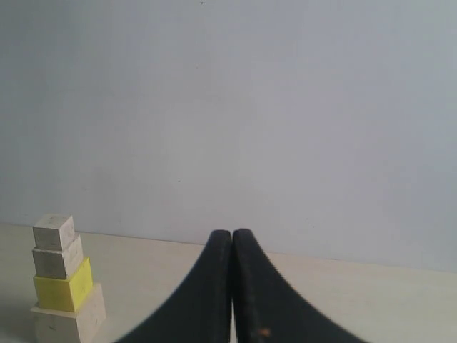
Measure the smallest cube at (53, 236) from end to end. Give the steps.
True size ≈ 5.2 cm
Opposite edges: (53, 214), (53, 249)
Size in the image = 249 - 214 = 35 px
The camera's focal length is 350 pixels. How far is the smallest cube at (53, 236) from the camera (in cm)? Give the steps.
Distance = focal length · true size / size in the image = 350 · 5.2 / 35 = 52.0 cm
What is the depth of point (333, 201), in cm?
73.8
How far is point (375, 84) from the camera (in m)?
0.639
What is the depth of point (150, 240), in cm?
86.6
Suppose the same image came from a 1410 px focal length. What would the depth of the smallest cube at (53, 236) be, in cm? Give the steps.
Distance = focal length · true size / size in the image = 1410 · 5.2 / 35 = 209.5 cm
